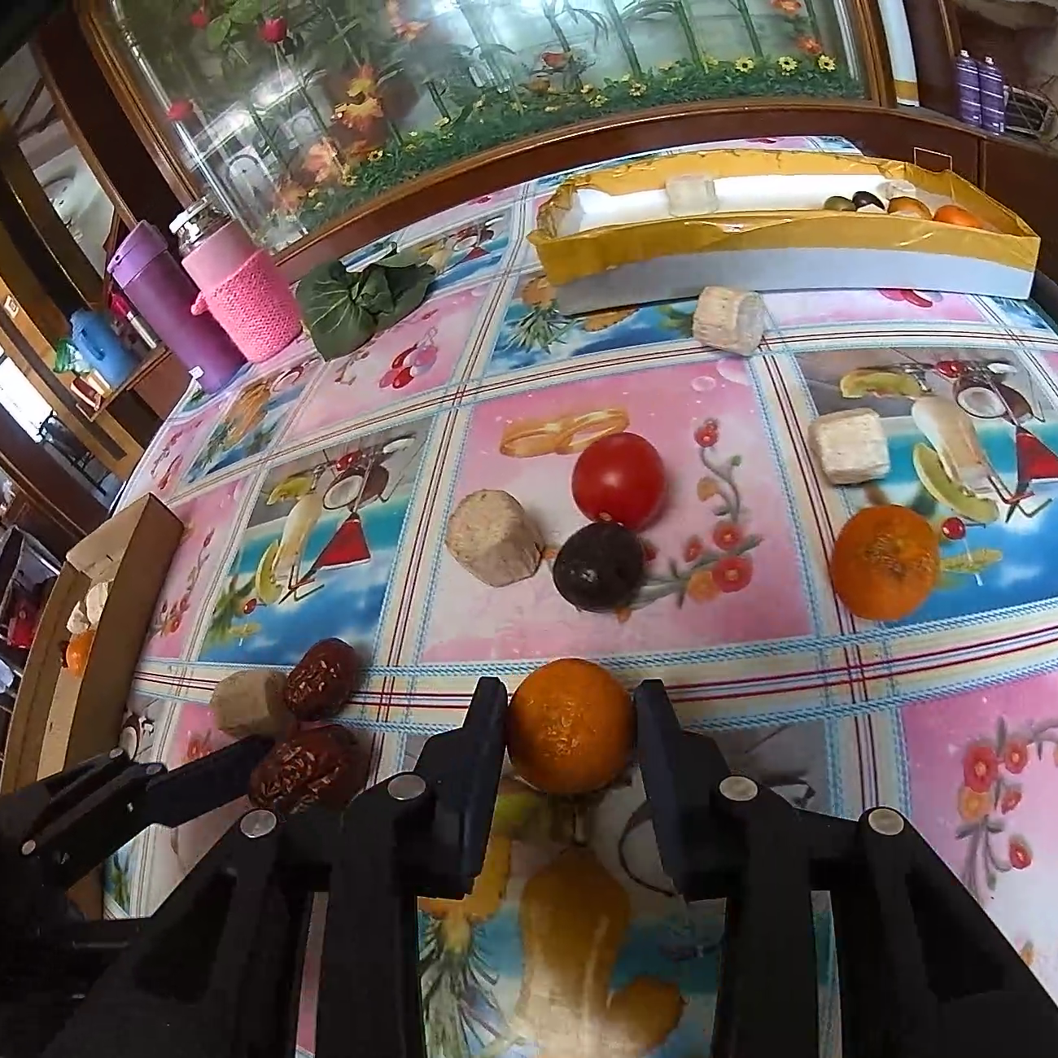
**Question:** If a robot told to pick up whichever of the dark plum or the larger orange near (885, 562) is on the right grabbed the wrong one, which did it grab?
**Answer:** the dark plum

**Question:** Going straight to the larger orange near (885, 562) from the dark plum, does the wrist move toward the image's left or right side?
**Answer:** right

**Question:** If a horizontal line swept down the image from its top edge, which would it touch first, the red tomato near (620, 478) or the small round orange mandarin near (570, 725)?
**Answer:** the red tomato

